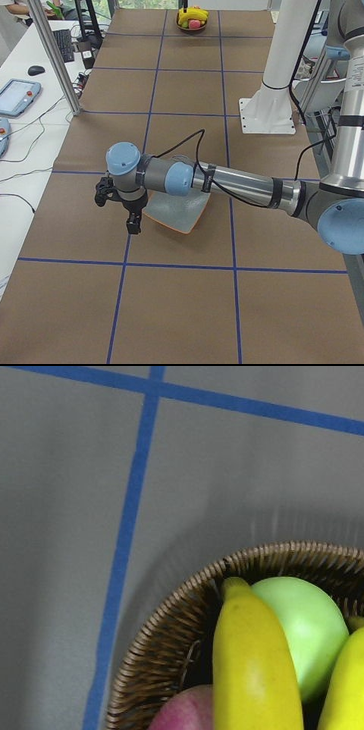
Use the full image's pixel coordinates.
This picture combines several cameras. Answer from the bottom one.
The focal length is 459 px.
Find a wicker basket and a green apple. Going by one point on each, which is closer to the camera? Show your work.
Wicker basket: pixel (166, 634), depth ≈ 27.4 cm
Green apple: pixel (300, 634), depth ≈ 21.9 cm
Depths: 21.9 < 27.4
Closer: green apple
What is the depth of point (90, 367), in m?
0.30
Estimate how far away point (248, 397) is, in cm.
30.8
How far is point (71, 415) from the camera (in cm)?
29.8
